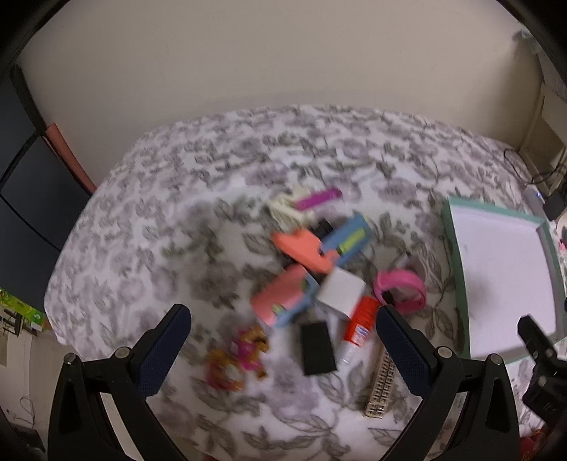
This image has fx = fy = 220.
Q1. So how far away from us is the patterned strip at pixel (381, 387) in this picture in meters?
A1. 0.165

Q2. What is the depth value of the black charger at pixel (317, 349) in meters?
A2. 0.174

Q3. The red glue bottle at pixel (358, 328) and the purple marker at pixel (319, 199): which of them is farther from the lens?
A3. purple marker

